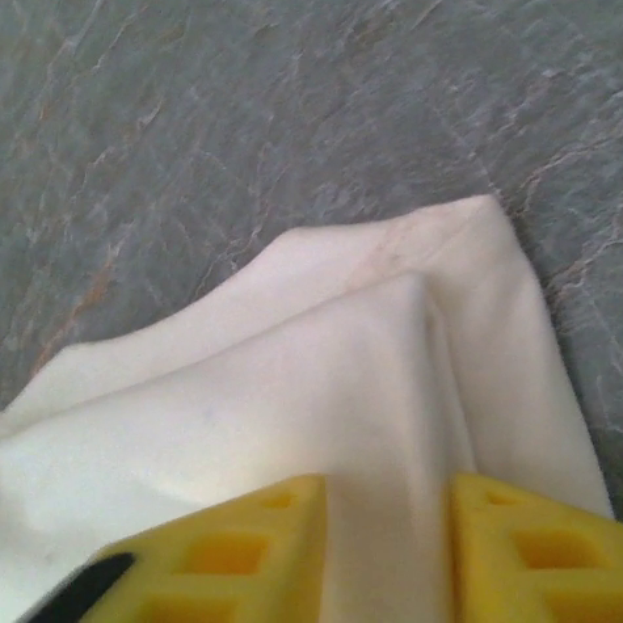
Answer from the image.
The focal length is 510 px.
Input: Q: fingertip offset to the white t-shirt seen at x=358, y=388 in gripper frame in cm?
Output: 0.6 centimetres to the left, 1.5 centimetres up and 1.3 centimetres forward from the fingertips.
